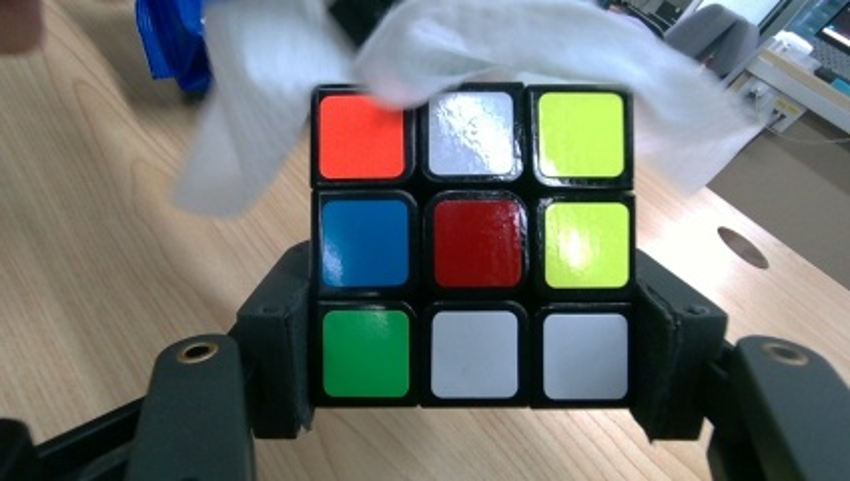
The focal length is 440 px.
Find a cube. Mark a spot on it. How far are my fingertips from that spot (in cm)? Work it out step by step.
Where the fingertips would meet: pixel (457, 265), depth ≈ 11.2 cm
Cube: pixel (472, 245), depth ≈ 7.8 cm
Forward = object depth − fingertip depth = 7.8 − 11.2 = -3.4 cm
Right of the fingertips ≈ 0.0 cm
Down from the fingertips ≈ -0.6 cm
Distance = √(forward² + right² + down²) = √((-3.4)² + 0.0² + (-0.6)²) = 3.5 cm
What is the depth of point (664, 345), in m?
0.072
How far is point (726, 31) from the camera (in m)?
3.017
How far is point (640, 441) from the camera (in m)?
0.184
